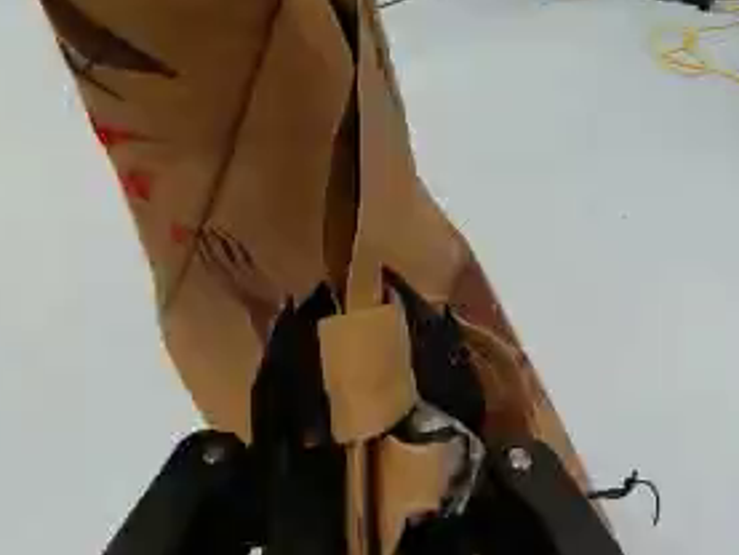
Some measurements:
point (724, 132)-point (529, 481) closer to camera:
point (529, 481)
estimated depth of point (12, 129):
1.60 m
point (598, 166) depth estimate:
1.57 m
